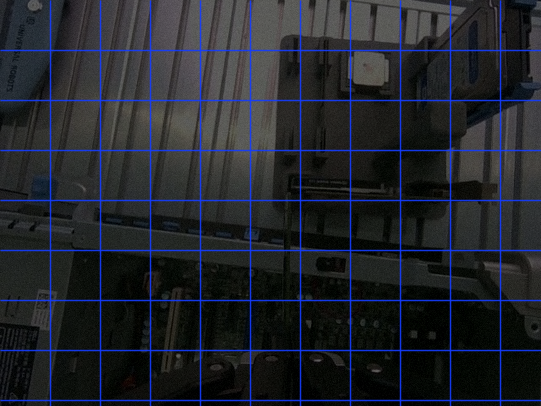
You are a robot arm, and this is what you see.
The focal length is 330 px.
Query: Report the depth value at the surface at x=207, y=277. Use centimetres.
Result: ~36.7 cm.
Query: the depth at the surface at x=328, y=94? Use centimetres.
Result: ~40.0 cm.
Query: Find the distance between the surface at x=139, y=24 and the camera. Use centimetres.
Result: ~41.3 cm.
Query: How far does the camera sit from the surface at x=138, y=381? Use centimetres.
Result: ~33.2 cm.
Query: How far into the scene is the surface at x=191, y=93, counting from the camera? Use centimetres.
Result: ~40.6 cm.
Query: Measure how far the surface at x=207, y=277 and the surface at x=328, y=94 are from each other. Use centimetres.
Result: ~25.7 cm.
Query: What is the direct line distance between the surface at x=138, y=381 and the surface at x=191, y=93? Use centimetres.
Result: ~32.5 cm.
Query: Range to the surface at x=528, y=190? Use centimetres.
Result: ~41.4 cm.
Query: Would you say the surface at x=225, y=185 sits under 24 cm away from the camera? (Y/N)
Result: N.
